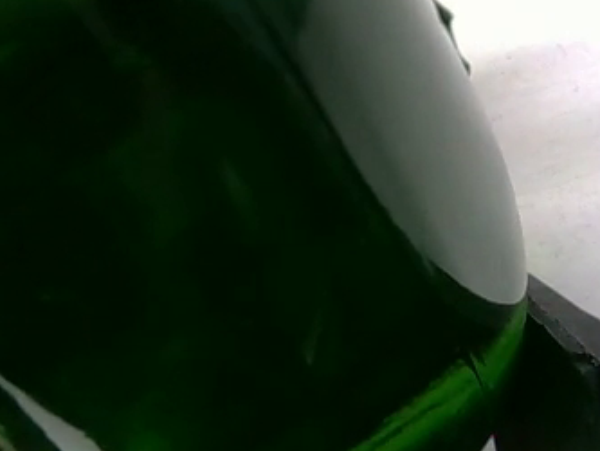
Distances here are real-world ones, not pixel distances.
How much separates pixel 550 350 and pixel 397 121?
4.1cm

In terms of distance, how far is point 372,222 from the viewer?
7.6 cm

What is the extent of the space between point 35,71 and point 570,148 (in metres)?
0.14

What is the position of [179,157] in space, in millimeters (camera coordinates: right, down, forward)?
(-11, -6, 65)

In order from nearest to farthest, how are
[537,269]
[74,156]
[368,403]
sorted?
[74,156], [368,403], [537,269]

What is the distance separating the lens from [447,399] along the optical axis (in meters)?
0.09

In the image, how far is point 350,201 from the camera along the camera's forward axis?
0.242ft

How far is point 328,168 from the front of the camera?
0.07m

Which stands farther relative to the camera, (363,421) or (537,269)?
(537,269)

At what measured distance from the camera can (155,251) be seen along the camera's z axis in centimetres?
6.8

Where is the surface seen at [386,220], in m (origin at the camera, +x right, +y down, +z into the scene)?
(0.009, -0.001, 0.077)

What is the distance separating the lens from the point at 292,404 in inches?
3.09

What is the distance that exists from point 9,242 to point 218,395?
2.6cm

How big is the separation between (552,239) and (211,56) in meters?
0.12

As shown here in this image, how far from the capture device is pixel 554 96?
17.7 cm

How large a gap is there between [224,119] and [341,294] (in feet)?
0.08

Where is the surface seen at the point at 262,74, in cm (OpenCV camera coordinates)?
(-0.4, -1.4, 6.6)

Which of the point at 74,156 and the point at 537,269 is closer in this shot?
the point at 74,156

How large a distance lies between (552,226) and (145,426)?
4.77 inches

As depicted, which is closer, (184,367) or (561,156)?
(184,367)

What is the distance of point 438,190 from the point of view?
8.4 centimetres

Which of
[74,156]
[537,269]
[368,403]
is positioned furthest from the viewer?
[537,269]

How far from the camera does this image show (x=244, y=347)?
7.4cm
